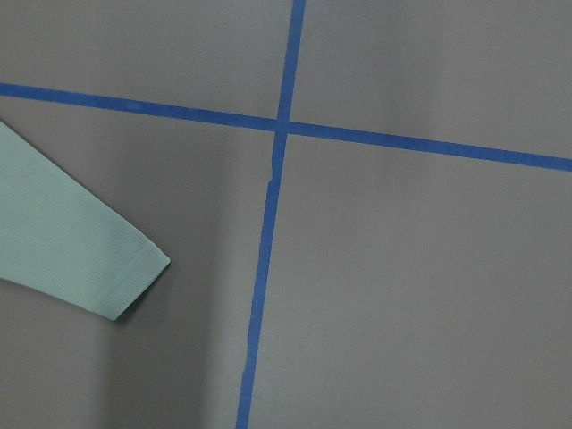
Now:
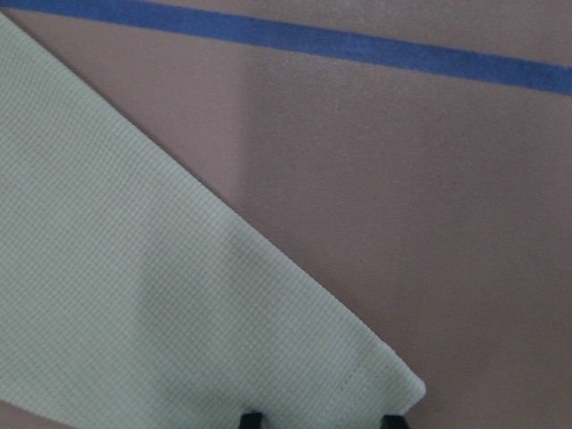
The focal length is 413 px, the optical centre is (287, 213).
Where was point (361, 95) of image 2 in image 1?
[148, 129]
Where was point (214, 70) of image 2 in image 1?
[79, 119]
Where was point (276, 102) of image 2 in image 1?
[109, 134]
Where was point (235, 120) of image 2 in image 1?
[90, 142]
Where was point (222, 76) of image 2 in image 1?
[84, 122]
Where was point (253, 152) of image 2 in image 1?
[99, 157]
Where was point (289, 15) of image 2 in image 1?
[113, 93]
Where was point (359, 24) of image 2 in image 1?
[146, 97]
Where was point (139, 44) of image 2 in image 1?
[44, 108]
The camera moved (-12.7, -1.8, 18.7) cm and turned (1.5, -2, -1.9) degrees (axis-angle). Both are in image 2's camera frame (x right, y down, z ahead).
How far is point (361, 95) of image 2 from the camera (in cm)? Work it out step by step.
Same point in image 1: (148, 129)
Lens distortion: small
Without the rotation = (148, 129) rotated by (-1.5, 2, 1.9) degrees = (167, 137)
Shift in x = 167 − 361 = -194 px
Pixels from centre = 167 − 287 = -120 px
Depth = (focal length × move right − pixels from centre × move ahead) / shift = (413 × (-12.7) − (-120) × 18.7) / (-194) = (-5245.1 − (-2244)) / (-194) = -3001.1 / (-194) = 15.5 cm
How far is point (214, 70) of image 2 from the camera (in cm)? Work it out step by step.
Same point in image 1: (79, 119)
Lens distortion: small
Without the rotation = (79, 119) rotated by (-1.5, 2, 1.9) degrees = (101, 125)
Shift in x = 101 − 214 = -113 px
Pixels from centre = 101 − 287 = -186 px
Depth = (focal length × move right − pixels from centre × move ahead) / shift = (413 × (-12.7) − (-186) × 18.7) / (-113) = (-5245.1 − (-3478.2)) / (-113) = -1766.9 / (-113) = 15.6 cm
